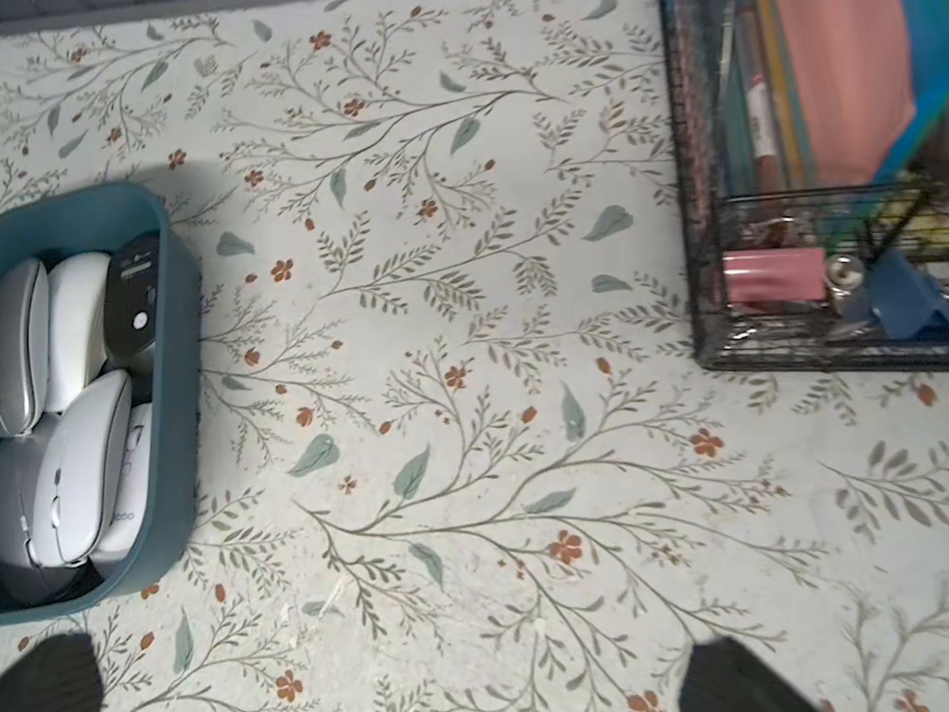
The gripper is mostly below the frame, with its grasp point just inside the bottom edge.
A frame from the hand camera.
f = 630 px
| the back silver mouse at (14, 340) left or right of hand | left |
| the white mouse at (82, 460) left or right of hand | left |
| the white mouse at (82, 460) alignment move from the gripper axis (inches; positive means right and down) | -7.2, 5.5 |
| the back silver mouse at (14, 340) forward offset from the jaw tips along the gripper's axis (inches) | 11.3 |
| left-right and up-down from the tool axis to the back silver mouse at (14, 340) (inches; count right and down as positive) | -9.8, 4.1 |
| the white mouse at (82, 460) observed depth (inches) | 14.0 |
